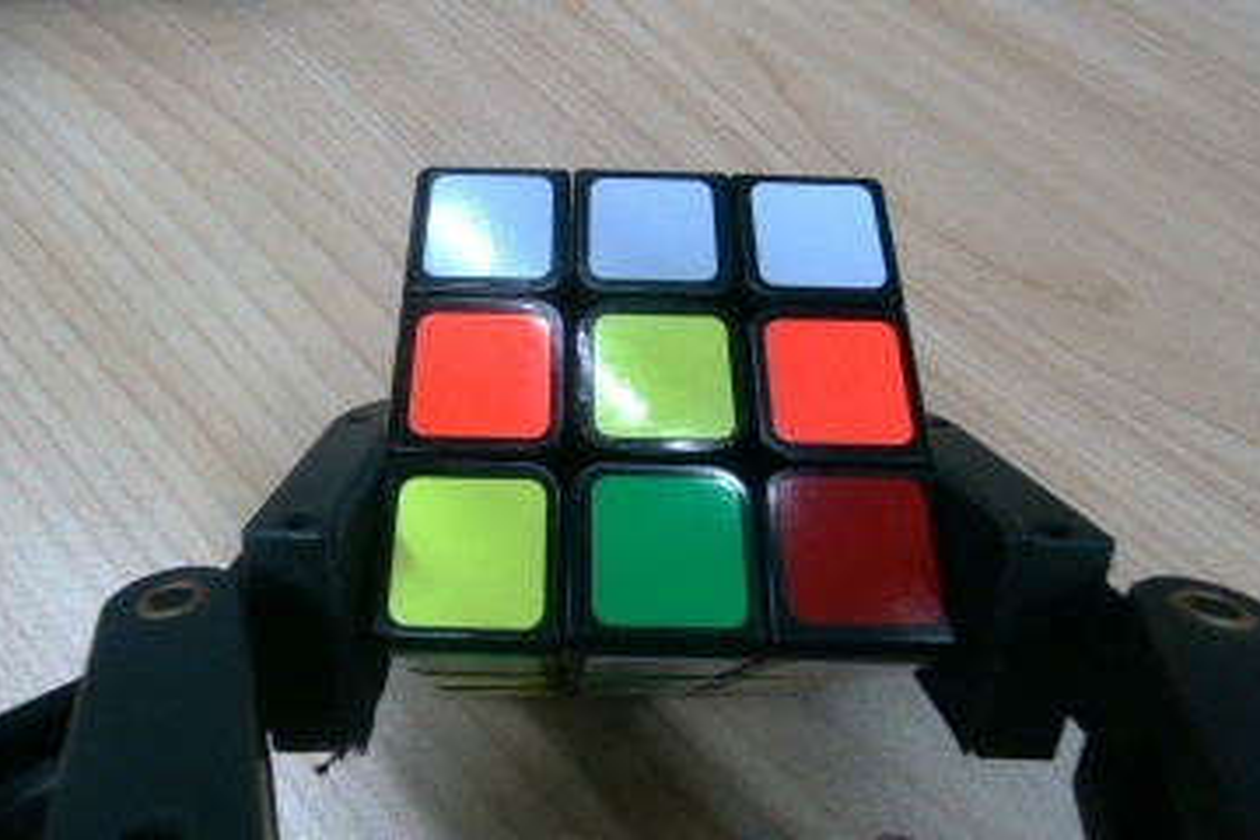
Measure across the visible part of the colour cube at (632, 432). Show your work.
Real size ≈ 5.4 cm
Opposite edges: (390, 432), (925, 432)
Apparent size = 925 − 390 = 535 px
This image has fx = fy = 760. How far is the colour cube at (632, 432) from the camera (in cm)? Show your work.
Depth = focal length × real size / apparent size = 760 × 5.4 / 535 = 7.7 cm
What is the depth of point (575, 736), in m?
0.117
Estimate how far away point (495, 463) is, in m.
0.075
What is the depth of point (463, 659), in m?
0.072
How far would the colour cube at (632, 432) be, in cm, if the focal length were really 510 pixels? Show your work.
Depth = focal length × real size / apparent size = 510 × 5.4 / 535 = 5.1 cm
